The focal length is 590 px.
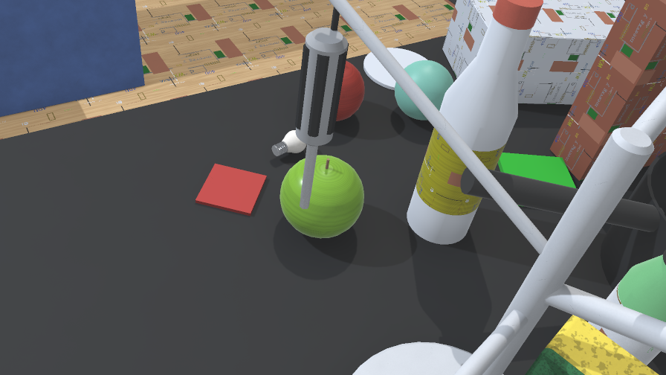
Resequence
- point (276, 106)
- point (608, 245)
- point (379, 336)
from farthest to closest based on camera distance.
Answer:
point (276, 106) > point (608, 245) > point (379, 336)

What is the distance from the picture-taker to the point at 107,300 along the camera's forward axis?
1.499 ft

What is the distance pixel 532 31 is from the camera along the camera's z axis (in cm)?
66.7

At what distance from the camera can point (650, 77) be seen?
547mm

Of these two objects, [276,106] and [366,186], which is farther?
[276,106]

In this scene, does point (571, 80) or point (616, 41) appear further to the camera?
point (571, 80)

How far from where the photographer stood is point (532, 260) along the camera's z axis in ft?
1.78

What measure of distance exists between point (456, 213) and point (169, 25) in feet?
5.30

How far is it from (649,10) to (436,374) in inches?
14.53

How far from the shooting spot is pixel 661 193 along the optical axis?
57.8 centimetres

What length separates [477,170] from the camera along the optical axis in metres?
0.27

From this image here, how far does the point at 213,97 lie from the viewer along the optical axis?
657 millimetres

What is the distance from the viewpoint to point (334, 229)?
497 millimetres

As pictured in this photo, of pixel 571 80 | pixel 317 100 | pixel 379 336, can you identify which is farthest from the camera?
pixel 571 80

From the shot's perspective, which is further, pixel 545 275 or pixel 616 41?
pixel 616 41

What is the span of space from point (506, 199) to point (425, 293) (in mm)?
252

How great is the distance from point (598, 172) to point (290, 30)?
72.36 inches

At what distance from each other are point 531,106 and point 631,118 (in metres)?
0.15

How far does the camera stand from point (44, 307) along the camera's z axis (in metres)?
0.45

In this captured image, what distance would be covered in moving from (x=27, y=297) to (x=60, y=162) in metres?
0.15

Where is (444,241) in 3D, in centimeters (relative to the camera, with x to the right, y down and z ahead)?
(10.3, 5.0, 54.1)

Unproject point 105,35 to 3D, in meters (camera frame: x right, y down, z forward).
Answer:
(-0.577, -0.387, 1.490)

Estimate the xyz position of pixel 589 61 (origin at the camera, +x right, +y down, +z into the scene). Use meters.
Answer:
(0.304, -0.149, 0.694)
